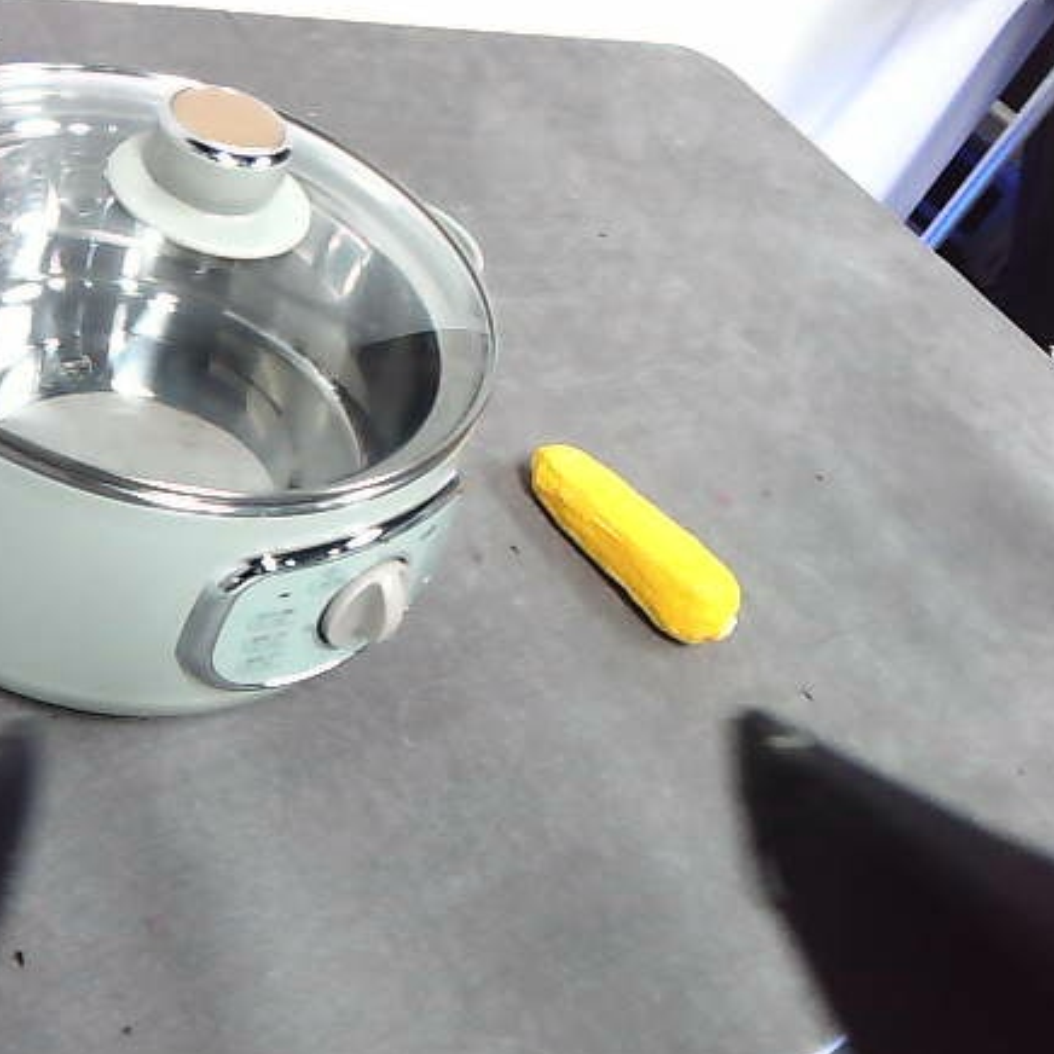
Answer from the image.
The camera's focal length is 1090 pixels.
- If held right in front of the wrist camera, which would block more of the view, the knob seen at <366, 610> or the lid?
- The lid
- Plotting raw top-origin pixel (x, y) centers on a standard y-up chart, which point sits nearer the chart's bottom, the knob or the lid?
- The lid
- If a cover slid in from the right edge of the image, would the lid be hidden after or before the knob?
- After
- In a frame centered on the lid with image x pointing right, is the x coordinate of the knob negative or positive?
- Positive
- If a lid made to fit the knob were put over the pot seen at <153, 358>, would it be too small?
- Yes
